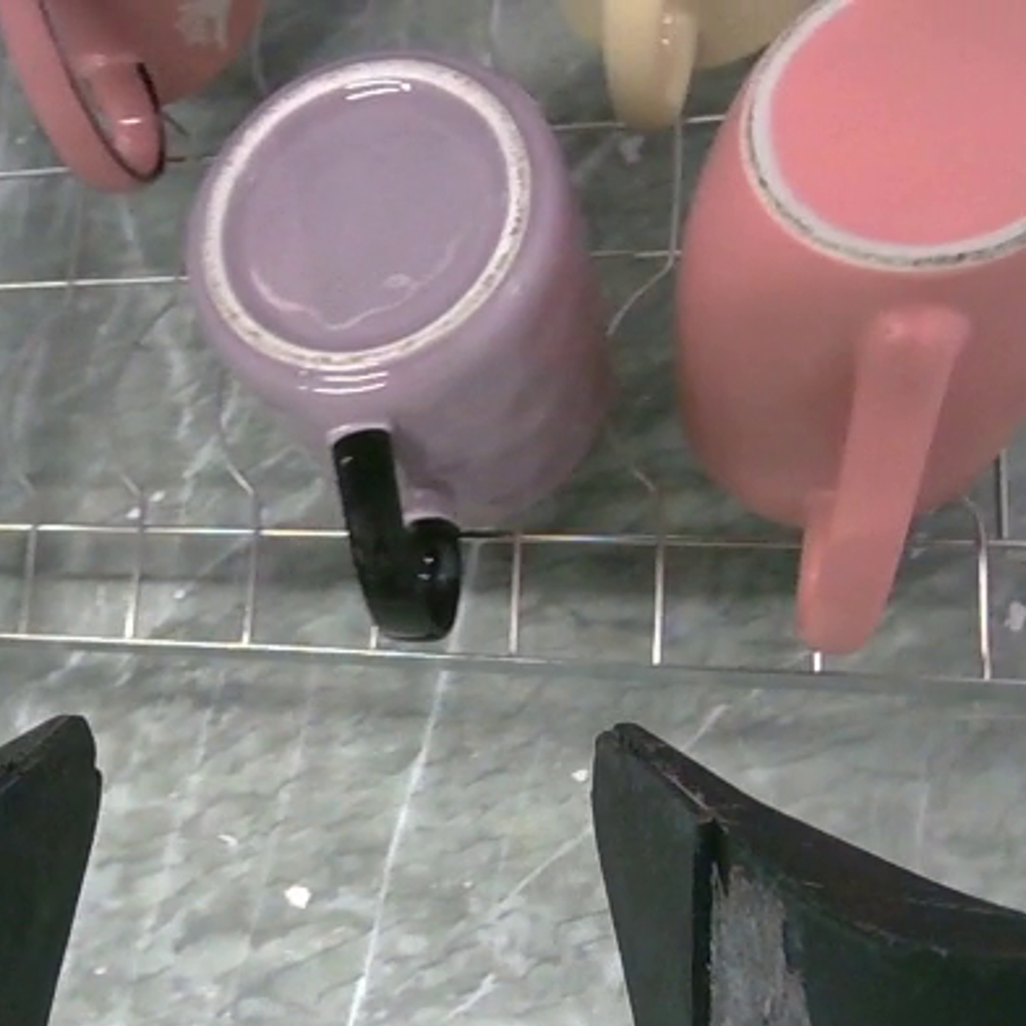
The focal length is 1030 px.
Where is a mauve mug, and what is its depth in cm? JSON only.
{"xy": [395, 275], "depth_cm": 20.6}
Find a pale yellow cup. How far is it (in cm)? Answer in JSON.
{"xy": [656, 79], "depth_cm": 23.9}
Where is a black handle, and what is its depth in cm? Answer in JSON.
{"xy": [405, 562], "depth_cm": 22.4}
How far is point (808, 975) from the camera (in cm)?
7.7
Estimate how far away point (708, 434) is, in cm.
24.6
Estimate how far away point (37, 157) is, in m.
0.40
